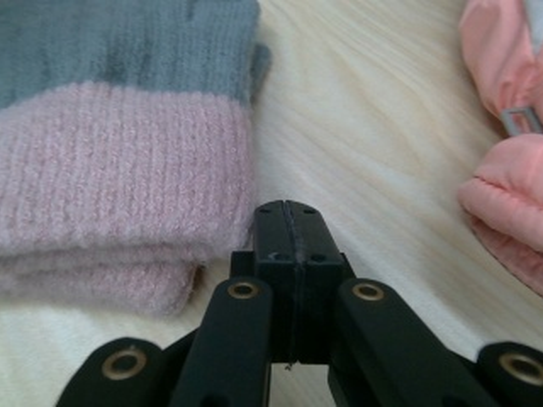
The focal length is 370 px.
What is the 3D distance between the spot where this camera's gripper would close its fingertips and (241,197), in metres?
0.021

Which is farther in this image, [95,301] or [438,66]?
[438,66]

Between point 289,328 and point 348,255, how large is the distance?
55 millimetres

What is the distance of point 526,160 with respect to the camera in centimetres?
10.1

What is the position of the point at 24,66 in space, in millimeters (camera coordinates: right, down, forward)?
(-87, -48, 123)

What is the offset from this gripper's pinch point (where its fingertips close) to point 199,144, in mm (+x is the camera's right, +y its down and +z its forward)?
(-24, -25, 4)

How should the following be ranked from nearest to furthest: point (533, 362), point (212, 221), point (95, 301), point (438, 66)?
point (533, 362), point (212, 221), point (95, 301), point (438, 66)

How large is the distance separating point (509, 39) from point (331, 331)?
0.115m

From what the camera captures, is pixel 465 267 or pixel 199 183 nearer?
pixel 199 183

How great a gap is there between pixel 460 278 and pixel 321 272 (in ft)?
0.232

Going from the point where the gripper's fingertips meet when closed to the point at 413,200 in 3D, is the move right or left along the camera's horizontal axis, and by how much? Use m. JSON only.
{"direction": "right", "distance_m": 0.048}

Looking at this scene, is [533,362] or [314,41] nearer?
[533,362]

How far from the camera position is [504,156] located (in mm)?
106

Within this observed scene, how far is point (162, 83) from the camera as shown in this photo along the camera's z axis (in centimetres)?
12.7

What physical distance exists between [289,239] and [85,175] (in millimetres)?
66

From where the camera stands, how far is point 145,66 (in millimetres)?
128

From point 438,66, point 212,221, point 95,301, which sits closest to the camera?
point 212,221

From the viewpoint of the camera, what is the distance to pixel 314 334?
2.98 inches

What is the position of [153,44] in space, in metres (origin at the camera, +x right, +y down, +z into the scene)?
(-0.043, -0.058, 0.132)

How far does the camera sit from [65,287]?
0.364 ft

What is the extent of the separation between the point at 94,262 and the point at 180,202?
3.2 cm

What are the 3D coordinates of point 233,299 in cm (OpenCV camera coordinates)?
(-0.7, 1.7, 6.6)

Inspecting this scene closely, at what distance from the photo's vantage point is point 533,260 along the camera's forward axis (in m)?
0.119

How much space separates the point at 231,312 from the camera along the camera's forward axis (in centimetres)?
6.2

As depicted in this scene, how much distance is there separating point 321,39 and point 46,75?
0.113 m

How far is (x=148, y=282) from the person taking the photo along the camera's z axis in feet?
0.363

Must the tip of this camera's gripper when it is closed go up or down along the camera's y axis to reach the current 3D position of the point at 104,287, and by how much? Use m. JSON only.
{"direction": "down", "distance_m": 0.019}
